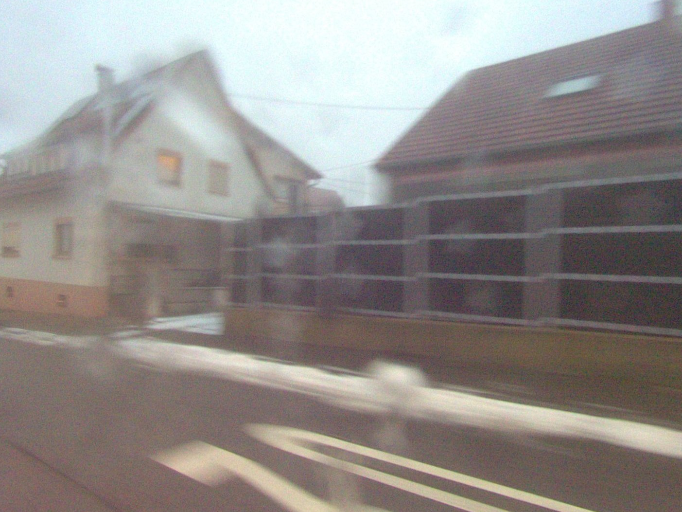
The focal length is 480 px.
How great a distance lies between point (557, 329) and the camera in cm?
637

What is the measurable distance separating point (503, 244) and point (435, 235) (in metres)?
1.00

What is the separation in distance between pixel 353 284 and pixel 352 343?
38.8 inches

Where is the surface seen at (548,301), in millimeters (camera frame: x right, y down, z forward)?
(2723, 576, 6522)

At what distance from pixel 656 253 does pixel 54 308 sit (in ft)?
59.5

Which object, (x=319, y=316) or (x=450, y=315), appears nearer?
(x=450, y=315)

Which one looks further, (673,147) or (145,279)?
(145,279)

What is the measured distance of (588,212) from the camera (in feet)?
20.6

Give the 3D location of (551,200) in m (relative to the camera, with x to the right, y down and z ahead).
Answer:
(2.75, -0.70, 6.53)

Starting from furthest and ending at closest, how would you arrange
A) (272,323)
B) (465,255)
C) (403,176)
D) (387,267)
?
(403,176), (272,323), (387,267), (465,255)

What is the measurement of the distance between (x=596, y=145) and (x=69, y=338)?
507 inches

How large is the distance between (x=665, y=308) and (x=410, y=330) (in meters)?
3.28

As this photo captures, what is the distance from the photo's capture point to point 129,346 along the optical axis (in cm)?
953

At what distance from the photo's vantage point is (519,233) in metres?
6.76

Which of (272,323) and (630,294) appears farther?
(272,323)

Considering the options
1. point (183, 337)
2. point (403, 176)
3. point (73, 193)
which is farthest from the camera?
point (73, 193)

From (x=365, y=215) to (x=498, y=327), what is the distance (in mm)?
2810

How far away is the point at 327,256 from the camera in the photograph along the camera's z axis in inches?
346

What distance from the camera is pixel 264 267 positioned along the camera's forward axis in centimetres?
978

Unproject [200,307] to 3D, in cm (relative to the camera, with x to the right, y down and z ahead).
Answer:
(-434, 154, 1470)

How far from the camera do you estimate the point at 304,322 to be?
8937 millimetres

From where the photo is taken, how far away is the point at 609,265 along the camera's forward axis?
6.10 meters

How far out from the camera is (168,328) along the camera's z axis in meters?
11.8
